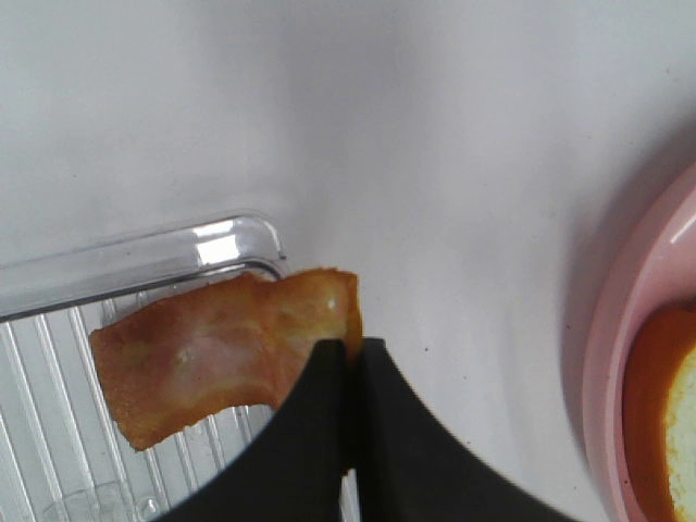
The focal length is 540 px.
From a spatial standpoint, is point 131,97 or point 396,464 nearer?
point 396,464

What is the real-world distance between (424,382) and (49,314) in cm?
13.0

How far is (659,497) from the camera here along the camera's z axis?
0.186m

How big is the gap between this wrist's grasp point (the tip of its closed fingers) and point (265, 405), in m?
0.075

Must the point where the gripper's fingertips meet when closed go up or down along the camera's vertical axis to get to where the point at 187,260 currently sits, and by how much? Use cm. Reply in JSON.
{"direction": "up", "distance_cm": 2.4}

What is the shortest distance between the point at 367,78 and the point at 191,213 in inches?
2.92

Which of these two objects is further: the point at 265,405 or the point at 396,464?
the point at 265,405

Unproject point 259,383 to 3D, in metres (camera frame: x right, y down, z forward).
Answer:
(-0.029, 0.049, 0.181)

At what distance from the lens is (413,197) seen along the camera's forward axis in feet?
0.617

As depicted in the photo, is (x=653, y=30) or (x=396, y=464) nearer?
(x=396, y=464)

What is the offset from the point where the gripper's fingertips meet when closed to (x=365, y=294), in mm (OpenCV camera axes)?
(7, -11, 70)

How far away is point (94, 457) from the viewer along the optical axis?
18.5cm

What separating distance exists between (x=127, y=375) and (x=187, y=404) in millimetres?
21

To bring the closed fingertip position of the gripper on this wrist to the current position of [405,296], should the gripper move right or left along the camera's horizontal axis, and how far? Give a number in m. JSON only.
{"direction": "right", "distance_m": 0.021}

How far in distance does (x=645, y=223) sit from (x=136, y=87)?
7.02 inches

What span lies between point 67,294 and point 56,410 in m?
0.040

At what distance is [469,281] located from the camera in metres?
0.194

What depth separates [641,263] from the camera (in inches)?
7.32

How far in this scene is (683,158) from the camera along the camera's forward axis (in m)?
0.198

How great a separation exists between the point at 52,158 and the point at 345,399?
0.424 ft

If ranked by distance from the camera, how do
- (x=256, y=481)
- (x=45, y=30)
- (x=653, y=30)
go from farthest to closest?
(x=653, y=30)
(x=45, y=30)
(x=256, y=481)

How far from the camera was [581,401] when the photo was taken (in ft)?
0.671

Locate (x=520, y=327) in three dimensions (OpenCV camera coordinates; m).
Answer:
(0.064, 0.033, 0.199)

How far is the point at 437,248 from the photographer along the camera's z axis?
0.191m

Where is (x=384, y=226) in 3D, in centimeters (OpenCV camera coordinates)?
(1.4, -0.4, 18.8)

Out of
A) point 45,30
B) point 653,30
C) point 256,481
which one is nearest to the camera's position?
point 256,481

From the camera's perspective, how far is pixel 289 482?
0.220 ft
